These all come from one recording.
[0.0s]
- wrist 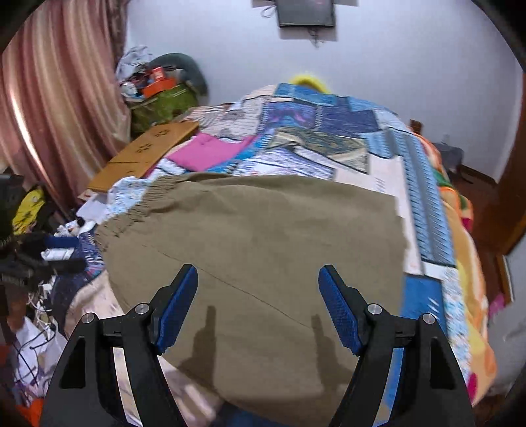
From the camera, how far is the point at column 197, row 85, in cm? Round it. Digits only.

145

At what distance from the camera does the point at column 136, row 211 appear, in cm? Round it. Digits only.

24

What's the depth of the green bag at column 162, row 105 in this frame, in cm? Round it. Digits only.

129

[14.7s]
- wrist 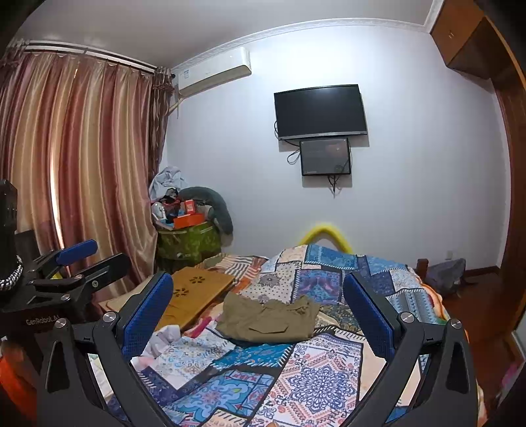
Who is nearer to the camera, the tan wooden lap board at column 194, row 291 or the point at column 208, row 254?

tan wooden lap board at column 194, row 291

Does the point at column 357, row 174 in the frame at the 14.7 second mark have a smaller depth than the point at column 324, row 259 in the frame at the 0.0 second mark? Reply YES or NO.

NO

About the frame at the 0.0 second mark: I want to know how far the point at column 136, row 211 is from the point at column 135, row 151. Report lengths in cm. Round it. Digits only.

67

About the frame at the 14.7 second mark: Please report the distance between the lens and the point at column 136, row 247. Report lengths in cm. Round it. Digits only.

160

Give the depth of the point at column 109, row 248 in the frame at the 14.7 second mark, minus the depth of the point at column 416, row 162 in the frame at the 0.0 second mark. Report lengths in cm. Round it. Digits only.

96

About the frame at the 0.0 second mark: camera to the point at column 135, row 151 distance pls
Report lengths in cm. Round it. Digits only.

73

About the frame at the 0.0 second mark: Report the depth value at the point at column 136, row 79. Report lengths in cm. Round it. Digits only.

133

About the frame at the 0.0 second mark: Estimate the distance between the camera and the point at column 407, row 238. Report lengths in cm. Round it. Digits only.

26

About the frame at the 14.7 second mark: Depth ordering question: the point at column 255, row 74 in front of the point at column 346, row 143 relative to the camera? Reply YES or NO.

NO

